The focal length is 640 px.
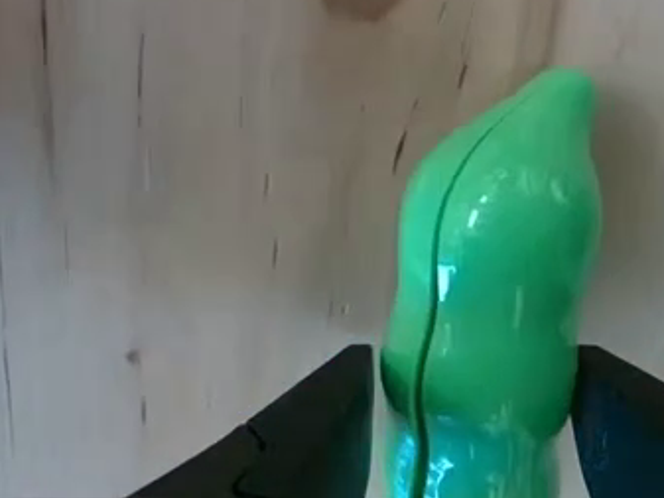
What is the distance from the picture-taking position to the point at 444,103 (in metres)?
0.100

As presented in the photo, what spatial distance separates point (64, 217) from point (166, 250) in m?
0.016

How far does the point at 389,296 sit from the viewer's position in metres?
0.111

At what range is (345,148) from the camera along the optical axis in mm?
103

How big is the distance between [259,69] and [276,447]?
5.7cm

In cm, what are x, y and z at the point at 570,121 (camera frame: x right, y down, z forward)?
(3.2, -1.7, 8.2)

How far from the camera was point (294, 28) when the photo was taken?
0.097 meters

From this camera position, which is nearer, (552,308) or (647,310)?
(552,308)

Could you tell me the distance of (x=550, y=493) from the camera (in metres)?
0.089

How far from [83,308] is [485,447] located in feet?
0.233

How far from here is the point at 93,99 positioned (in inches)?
4.03

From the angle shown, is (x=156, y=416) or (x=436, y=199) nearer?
(x=436, y=199)

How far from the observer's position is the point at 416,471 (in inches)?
3.52

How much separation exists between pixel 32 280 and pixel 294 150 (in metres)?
0.049

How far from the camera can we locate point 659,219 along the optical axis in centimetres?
10.4

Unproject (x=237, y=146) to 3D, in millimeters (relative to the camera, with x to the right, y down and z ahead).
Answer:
(-14, -16, 104)

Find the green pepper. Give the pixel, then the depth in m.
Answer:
[485,310], 0.082 m

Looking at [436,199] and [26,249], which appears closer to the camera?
[436,199]
